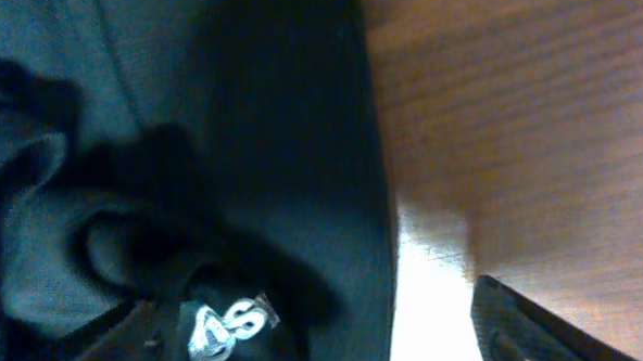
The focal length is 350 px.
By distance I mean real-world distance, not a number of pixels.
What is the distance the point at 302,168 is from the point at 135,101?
50mm

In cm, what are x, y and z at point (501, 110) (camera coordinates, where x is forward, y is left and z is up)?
(8.8, -4.5, 1.8)

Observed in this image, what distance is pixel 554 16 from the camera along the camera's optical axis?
80mm

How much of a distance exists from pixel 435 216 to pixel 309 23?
6.2 centimetres

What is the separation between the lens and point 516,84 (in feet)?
0.280

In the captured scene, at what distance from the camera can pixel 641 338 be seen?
0.098 meters

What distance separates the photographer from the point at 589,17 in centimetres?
7.8

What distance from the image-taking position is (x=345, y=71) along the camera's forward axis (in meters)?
0.088

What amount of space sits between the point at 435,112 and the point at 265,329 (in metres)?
0.075

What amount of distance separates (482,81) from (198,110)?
0.074 metres

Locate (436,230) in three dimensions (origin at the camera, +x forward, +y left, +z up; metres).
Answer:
(0.101, -0.033, -0.014)

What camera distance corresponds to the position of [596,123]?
8.4cm

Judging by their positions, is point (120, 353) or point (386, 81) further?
point (386, 81)

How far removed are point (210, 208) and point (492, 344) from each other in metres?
0.079

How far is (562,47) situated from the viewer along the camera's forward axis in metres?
0.081

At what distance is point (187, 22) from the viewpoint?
8.8cm

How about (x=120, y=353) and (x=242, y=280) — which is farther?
(x=242, y=280)

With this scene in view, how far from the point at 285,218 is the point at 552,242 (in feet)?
0.241

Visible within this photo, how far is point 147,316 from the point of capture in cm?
7.6

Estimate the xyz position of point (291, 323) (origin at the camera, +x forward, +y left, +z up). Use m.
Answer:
(0.104, 0.009, -0.042)
